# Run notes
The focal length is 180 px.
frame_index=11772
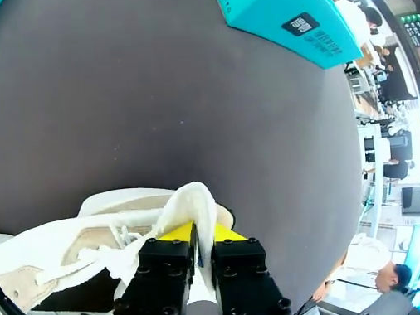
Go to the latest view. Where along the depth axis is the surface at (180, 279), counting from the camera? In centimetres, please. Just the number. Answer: 6.2
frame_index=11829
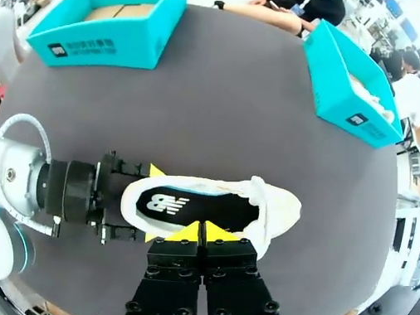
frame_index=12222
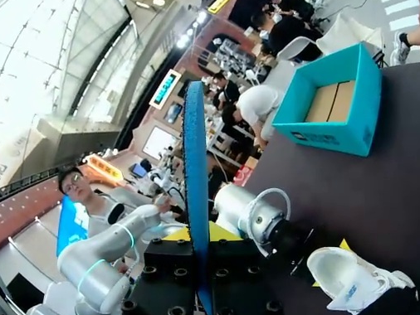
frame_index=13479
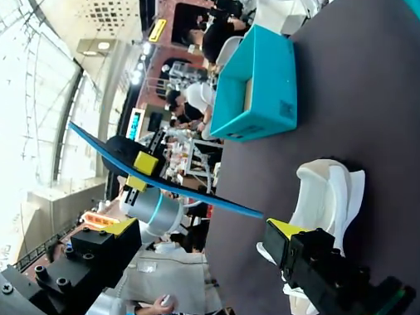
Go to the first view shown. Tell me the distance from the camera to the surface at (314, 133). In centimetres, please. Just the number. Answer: 29.5
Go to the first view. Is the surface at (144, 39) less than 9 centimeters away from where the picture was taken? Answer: no
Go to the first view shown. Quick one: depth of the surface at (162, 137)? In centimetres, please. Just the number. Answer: 15.6
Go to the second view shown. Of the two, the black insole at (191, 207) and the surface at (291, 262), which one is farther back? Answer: surface at (291, 262)
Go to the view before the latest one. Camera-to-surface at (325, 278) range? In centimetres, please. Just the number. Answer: 21.9
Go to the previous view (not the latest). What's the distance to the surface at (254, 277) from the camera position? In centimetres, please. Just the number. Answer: 6.4
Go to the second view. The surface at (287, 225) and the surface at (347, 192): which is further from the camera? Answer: surface at (347, 192)
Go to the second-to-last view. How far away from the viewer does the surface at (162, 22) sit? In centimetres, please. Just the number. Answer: 465.2
